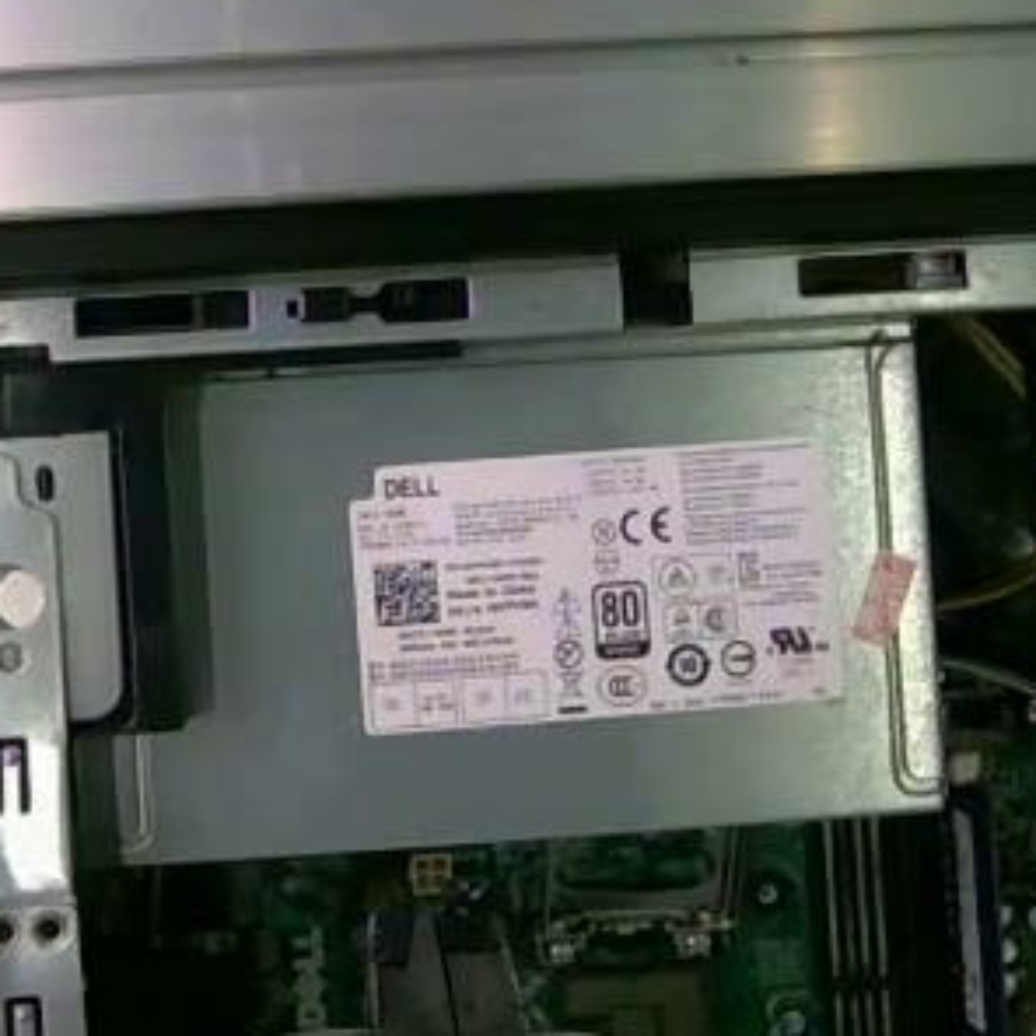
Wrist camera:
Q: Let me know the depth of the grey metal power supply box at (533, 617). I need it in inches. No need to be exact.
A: It's roughly 9 inches from the lens.
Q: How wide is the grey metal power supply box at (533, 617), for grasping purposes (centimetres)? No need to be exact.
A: 8 centimetres wide.
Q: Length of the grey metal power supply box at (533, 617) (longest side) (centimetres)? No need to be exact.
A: 11 centimetres, roughly.
